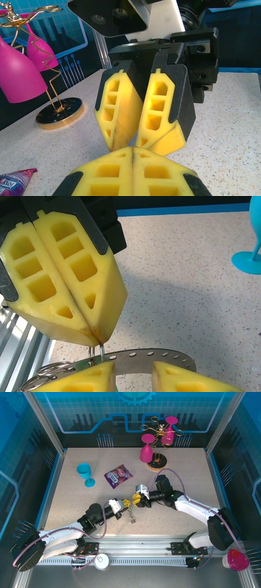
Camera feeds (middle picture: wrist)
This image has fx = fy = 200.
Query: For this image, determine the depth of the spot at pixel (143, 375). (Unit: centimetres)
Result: 26.7
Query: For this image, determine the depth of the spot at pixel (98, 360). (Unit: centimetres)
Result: 10.3
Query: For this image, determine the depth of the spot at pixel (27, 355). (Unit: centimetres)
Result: 30.0
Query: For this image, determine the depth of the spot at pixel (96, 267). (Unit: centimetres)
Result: 8.9
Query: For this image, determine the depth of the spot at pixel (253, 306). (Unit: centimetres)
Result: 33.6
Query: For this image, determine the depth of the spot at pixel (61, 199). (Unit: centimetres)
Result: 10.1
